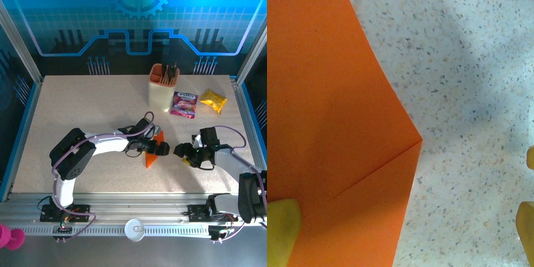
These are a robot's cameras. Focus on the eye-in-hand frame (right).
lateral correction for the paper at (310, 111) = Left
